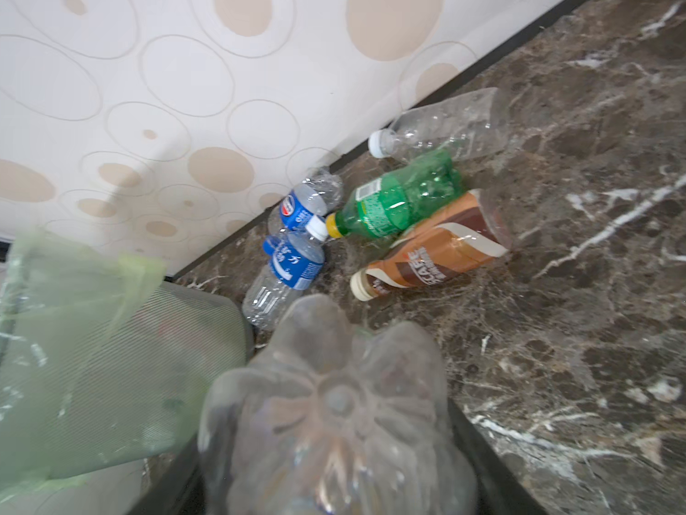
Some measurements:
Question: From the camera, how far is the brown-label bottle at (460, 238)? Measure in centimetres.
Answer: Looks like 25.1 centimetres.

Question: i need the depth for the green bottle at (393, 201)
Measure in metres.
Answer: Approximately 0.314 metres.

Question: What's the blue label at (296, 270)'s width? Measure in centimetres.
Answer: Roughly 4.3 centimetres.

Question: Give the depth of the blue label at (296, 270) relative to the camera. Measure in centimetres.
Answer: Approximately 39.2 centimetres.

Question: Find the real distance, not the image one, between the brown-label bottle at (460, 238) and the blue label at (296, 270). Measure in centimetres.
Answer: Just about 21.1 centimetres.

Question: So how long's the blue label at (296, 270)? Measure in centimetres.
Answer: Approximately 6.1 centimetres.

